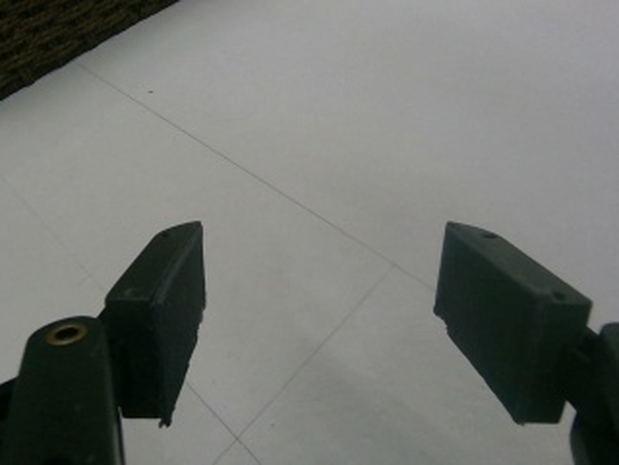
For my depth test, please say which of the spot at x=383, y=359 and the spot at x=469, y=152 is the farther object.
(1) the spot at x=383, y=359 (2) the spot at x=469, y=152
(2)
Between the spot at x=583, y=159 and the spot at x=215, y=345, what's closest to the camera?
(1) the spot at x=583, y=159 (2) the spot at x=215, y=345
(2)
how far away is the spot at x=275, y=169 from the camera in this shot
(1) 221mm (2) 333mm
(1)
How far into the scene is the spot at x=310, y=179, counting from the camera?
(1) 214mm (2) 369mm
(1)
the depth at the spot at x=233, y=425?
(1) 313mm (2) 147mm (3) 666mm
(2)
